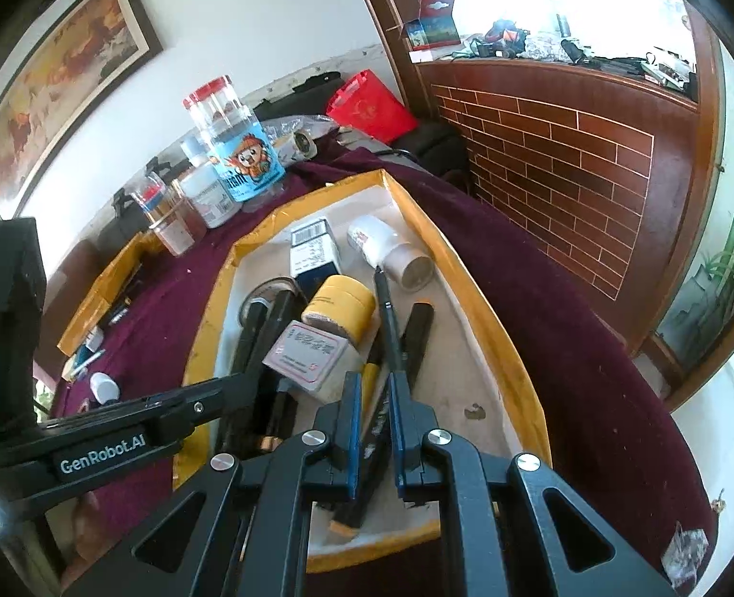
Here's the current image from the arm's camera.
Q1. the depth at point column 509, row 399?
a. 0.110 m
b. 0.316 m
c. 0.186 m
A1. a. 0.110 m

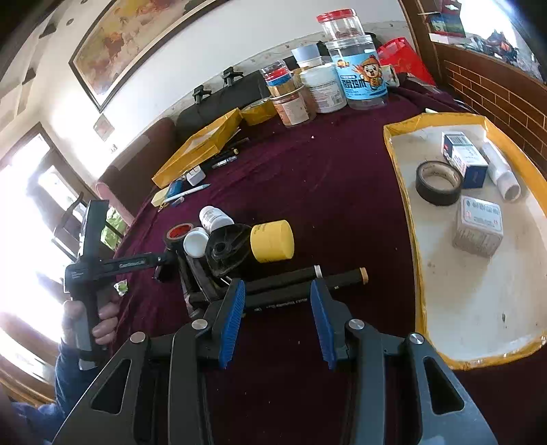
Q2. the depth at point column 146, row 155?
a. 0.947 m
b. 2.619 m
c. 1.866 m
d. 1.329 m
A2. d. 1.329 m

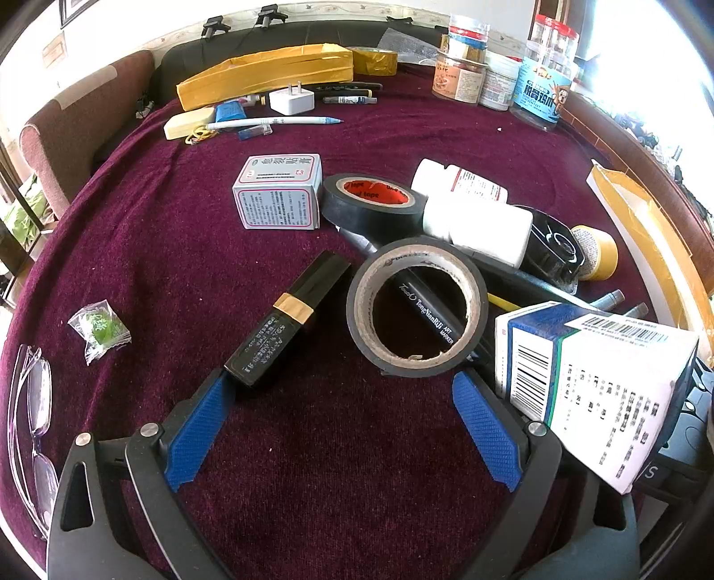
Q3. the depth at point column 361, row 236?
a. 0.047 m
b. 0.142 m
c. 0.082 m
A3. b. 0.142 m

